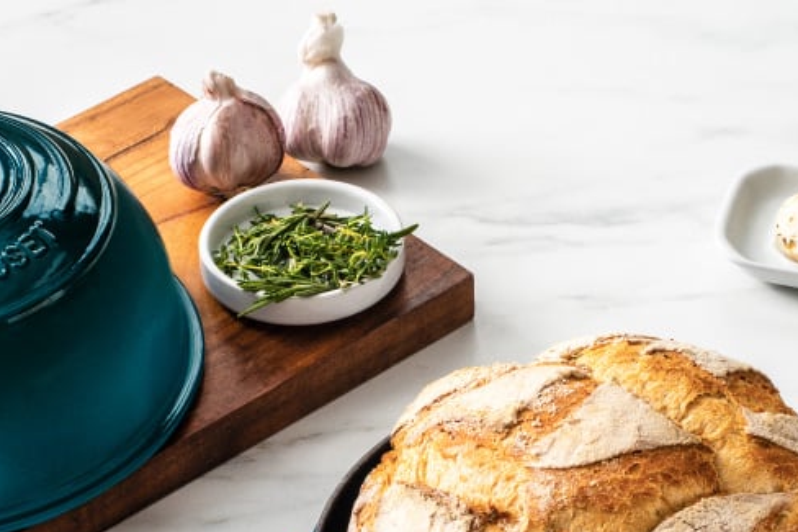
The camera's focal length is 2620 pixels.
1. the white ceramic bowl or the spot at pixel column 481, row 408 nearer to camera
spot at pixel column 481, row 408
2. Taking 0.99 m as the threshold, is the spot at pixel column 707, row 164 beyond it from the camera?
Yep.
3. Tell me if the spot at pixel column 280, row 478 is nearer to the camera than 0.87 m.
Nope.
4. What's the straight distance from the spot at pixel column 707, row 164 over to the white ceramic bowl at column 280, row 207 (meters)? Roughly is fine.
0.3
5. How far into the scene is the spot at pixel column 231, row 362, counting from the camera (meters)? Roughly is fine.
1.3
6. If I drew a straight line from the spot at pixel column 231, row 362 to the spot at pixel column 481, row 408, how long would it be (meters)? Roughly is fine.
0.2
